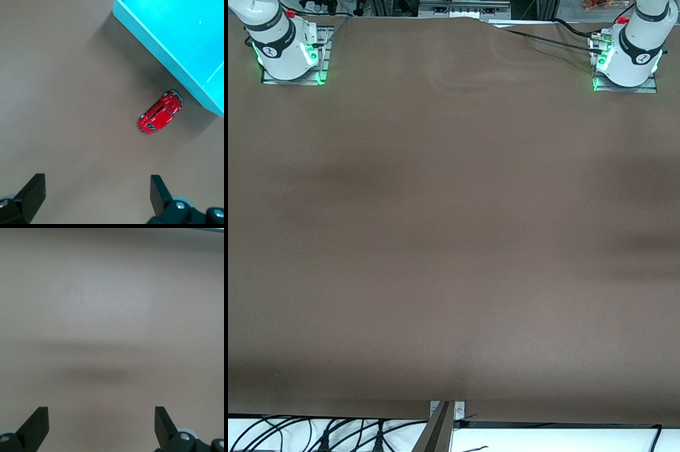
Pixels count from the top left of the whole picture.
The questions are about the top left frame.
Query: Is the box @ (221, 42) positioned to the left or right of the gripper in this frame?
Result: right
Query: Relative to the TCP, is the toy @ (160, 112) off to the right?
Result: yep
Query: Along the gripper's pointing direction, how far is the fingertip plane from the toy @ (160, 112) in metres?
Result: 0.22 m
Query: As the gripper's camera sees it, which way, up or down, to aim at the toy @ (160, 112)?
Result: up
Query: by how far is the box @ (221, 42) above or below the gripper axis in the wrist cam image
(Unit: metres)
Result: up by 0.19 m
